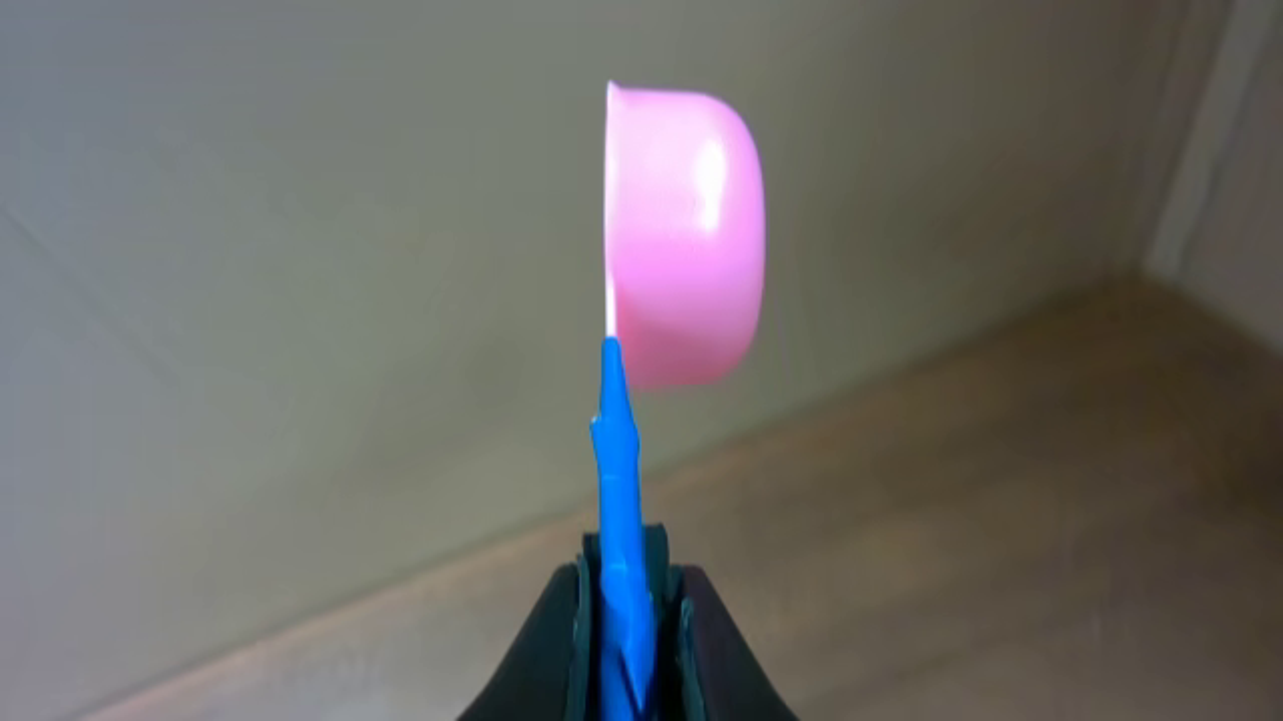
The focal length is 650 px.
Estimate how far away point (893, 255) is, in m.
0.527
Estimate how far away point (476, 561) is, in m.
0.611
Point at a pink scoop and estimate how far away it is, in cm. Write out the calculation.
Pixel: (684, 171)
Endpoints: (684, 93), (684, 383)
Apparent size = 383 − 93 = 290 px
True size ≈ 6.6 cm
Distance = focal length × true size / apparent size = 650 × 6.6 / 290 = 14.8 cm
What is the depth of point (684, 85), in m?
0.393
